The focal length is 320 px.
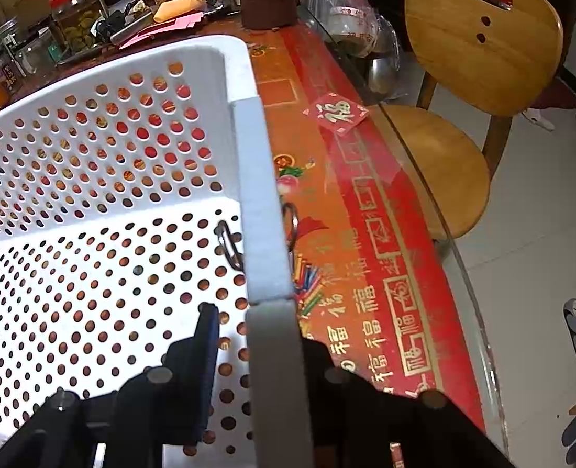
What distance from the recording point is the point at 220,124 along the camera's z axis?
17.2 centimetres

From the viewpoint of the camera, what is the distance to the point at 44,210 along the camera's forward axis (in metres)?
0.205

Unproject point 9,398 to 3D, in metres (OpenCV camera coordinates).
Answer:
(-0.203, 0.127, 0.148)

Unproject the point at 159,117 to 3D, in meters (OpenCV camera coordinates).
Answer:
(-0.076, -0.071, 0.173)

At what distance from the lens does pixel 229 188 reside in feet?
0.705

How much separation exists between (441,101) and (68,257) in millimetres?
1624

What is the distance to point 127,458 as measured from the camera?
0.047 m

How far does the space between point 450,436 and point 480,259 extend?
3.774 feet

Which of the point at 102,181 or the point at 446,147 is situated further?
the point at 446,147

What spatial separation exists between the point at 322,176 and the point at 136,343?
18.3cm

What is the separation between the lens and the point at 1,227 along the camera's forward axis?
0.208 m

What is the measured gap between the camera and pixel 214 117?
0.169 metres

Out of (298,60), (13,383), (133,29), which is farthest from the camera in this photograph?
(133,29)

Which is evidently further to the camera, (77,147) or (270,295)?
(77,147)

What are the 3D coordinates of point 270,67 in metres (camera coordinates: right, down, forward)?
(-0.016, -0.200, 0.350)

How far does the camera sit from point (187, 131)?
0.177 meters

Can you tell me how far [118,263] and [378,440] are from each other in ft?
0.669

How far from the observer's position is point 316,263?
0.700 feet

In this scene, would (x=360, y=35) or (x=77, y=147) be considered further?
(x=360, y=35)

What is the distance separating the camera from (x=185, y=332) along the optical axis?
179mm

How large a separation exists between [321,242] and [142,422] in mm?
176

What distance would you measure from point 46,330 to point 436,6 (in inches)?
36.36

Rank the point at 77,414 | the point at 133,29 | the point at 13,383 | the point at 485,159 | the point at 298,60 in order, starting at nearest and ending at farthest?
the point at 77,414 → the point at 13,383 → the point at 298,60 → the point at 133,29 → the point at 485,159
